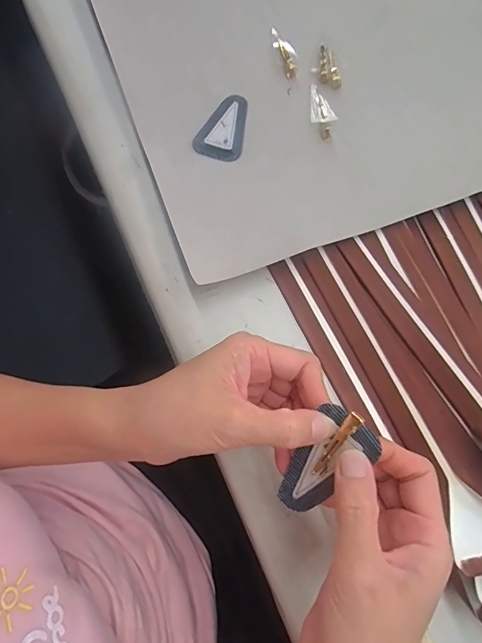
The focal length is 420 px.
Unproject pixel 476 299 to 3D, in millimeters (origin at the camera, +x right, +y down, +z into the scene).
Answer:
(190, -18, 338)

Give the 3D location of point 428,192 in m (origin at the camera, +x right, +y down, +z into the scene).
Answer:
(0.156, -0.108, 0.349)

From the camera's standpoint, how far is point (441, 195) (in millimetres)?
349

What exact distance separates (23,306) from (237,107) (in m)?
1.532

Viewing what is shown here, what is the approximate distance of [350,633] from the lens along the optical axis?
19.1 cm

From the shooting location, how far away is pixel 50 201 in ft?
4.627

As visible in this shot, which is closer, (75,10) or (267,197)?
(267,197)

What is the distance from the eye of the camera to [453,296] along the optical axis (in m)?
0.337

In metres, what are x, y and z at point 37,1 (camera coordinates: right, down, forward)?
(-0.207, -0.325, 0.426)

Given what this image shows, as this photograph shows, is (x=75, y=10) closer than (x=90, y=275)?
Yes

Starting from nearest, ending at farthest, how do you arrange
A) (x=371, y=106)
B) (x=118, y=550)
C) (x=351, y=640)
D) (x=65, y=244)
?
(x=351, y=640), (x=118, y=550), (x=371, y=106), (x=65, y=244)

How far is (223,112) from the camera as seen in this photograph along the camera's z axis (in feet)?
1.236

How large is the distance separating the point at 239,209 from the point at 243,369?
0.524 ft

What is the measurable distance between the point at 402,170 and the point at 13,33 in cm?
121.8

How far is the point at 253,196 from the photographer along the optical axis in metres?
0.351

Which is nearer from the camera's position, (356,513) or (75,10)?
(356,513)

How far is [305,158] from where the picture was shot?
365mm

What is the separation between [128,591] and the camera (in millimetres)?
322

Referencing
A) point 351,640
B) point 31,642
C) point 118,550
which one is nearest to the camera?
point 351,640

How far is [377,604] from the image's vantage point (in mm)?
192

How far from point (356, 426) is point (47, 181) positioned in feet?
4.653

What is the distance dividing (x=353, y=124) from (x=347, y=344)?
0.201m

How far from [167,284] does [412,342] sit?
0.197 metres
